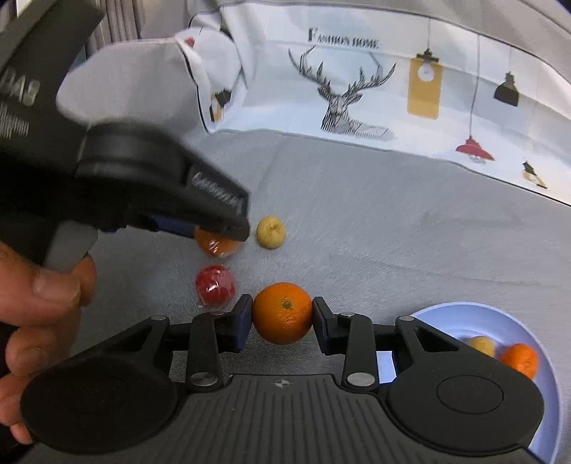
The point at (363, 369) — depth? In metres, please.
0.062 m
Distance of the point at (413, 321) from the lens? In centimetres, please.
8.8 cm
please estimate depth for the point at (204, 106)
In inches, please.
15.3 in
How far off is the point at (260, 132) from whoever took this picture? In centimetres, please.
39.4 cm
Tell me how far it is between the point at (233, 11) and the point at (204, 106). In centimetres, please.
22.1 cm
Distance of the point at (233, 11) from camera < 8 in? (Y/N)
N
